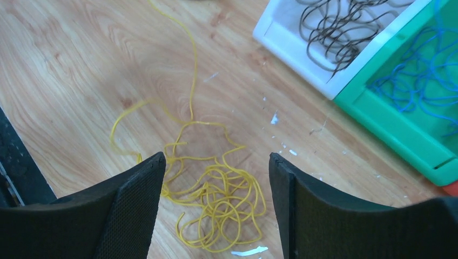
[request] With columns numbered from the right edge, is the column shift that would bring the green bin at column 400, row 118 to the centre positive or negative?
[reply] positive
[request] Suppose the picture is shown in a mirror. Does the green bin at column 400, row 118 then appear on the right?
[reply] no
